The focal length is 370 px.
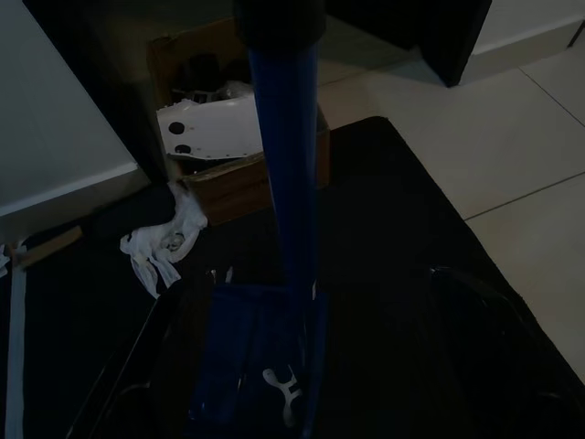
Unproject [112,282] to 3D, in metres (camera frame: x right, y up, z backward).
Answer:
(-0.341, -0.126, -0.723)

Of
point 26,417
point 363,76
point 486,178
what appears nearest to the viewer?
point 26,417

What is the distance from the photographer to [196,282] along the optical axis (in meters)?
0.096

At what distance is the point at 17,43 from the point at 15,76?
53 millimetres

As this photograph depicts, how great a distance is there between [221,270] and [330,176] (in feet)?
0.981

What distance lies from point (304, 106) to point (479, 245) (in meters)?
0.708

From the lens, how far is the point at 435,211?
2.443 ft

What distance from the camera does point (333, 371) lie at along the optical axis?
0.606 meters

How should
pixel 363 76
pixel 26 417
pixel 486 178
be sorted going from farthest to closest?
pixel 363 76 > pixel 486 178 > pixel 26 417

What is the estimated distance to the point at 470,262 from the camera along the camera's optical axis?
0.689 metres

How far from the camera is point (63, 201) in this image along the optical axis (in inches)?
29.72

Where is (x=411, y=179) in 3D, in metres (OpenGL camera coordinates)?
(0.259, 0.079, -0.784)

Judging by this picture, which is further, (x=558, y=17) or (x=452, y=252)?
(x=558, y=17)

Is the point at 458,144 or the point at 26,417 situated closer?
the point at 26,417

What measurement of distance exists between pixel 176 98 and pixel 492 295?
2.894ft

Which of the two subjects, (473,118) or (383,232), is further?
(473,118)

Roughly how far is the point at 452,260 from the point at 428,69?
1.751 ft

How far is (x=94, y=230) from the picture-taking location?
30.32 inches

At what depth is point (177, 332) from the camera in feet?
0.264

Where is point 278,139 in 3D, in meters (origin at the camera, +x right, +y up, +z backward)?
(-0.003, 0.023, -0.111)

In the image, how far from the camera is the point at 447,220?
73.3 cm

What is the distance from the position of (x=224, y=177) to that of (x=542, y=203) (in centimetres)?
65.2

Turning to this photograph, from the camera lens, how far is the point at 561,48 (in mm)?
941
